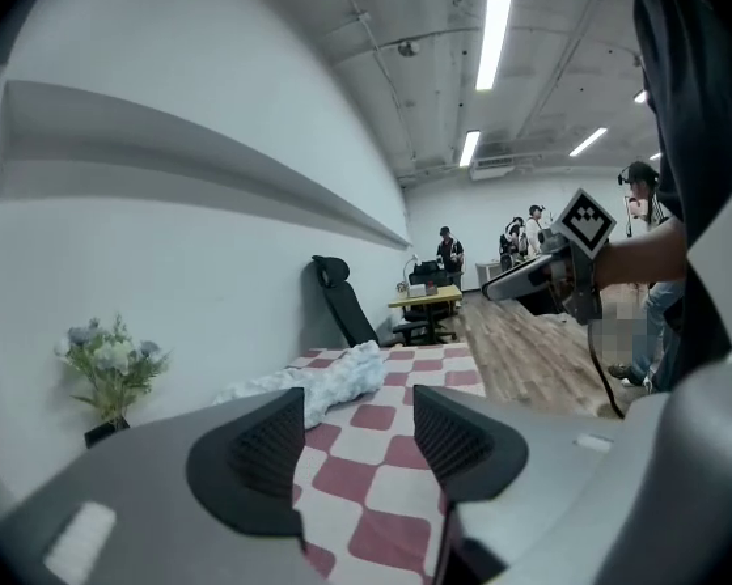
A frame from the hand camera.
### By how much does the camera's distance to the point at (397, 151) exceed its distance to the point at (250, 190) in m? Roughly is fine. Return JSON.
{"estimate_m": 2.6}

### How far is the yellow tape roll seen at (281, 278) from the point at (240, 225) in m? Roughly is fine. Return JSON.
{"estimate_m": null}

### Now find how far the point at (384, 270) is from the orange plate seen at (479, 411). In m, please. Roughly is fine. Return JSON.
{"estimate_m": null}

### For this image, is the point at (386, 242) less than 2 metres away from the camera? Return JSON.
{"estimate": false}

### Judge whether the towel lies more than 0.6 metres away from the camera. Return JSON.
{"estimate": false}

